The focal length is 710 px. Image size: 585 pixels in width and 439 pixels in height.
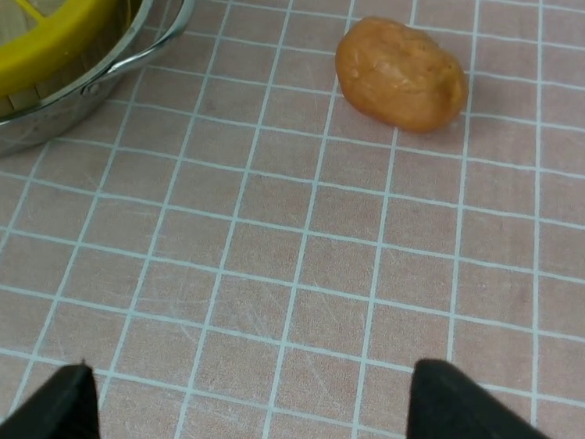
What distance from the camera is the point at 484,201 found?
0.481 m

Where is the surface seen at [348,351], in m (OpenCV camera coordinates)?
(0.033, 0.078, 0.424)

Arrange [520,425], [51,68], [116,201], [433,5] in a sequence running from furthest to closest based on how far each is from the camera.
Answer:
[433,5] > [116,201] > [51,68] > [520,425]

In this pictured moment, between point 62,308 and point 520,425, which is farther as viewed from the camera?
point 62,308

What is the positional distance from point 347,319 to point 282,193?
0.099 metres

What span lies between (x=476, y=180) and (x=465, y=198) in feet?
0.057

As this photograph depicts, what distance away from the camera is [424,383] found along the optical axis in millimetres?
111

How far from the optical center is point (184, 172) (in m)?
0.486

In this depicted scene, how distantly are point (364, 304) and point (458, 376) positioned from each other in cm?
33.2

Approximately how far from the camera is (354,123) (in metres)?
0.512

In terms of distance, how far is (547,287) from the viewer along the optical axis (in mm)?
450

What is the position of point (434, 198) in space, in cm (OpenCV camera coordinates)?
(9.4, -1.4, 48.1)

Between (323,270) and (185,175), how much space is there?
0.117m

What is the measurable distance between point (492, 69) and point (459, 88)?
8.1 cm

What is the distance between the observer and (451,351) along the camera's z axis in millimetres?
427

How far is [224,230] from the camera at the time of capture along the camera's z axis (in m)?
0.463

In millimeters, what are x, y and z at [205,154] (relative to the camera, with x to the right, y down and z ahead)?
(-61, -46, 495)

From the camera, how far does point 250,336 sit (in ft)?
1.399

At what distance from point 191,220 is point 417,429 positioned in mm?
364

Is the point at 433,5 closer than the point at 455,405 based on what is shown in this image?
No

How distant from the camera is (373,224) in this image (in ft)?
1.540

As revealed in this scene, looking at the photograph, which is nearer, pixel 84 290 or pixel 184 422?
pixel 184 422

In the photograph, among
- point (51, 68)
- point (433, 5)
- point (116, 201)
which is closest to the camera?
point (51, 68)
